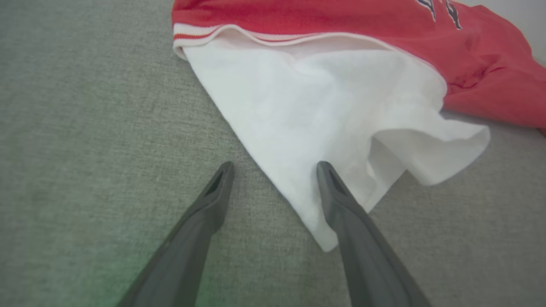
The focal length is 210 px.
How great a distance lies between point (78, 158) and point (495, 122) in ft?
0.94

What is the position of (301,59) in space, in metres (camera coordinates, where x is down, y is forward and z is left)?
(-0.059, 0.118, -0.016)

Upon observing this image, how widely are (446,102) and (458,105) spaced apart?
11mm

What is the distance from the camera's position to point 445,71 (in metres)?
0.14

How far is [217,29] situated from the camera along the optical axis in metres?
0.11

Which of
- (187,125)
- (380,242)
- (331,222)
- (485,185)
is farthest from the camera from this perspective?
(485,185)

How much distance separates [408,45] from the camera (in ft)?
0.40

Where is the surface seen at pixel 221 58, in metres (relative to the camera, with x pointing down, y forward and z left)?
(-0.057, 0.112, 0.028)

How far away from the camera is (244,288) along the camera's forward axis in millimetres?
88

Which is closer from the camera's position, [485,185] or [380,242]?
[380,242]

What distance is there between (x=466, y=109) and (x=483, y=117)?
1.8cm

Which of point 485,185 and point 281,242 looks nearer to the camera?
point 281,242

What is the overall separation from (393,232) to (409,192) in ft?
0.09

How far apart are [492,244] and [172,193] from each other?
7.49 inches

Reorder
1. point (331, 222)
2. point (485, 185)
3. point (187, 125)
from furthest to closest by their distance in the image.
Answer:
point (485, 185), point (187, 125), point (331, 222)

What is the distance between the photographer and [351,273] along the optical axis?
0.222 feet

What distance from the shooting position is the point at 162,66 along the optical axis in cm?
11.6

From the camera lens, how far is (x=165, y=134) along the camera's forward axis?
0.338 ft

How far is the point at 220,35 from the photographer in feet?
0.37

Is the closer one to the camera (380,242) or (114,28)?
(380,242)

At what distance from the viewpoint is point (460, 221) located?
123mm

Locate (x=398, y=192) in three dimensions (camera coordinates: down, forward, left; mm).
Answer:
(18, 119, -72)

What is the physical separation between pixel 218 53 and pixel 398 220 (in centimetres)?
13.5
